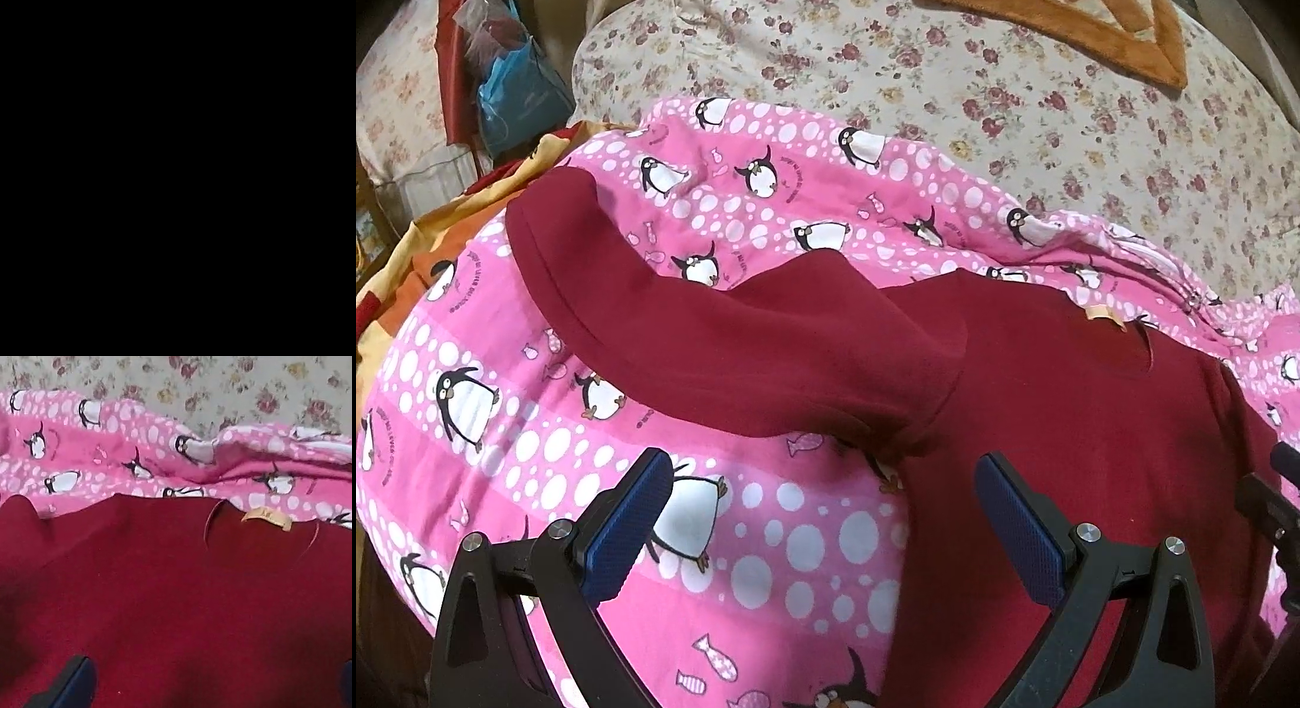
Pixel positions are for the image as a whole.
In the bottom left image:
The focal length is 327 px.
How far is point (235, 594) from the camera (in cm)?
23.9
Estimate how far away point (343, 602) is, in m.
0.224
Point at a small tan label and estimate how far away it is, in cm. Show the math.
Location: (266, 516)
Edges: (247, 512), (292, 522)
Size in pixels = sqrt((292 - 247)^2 + (522 - 512)^2) = 46 px
Real size ≈ 4.6 cm
Depth = focal length * real size / size in pixels = 327 * 4.6 / 46 = 32.7 cm
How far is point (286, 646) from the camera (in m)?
0.200
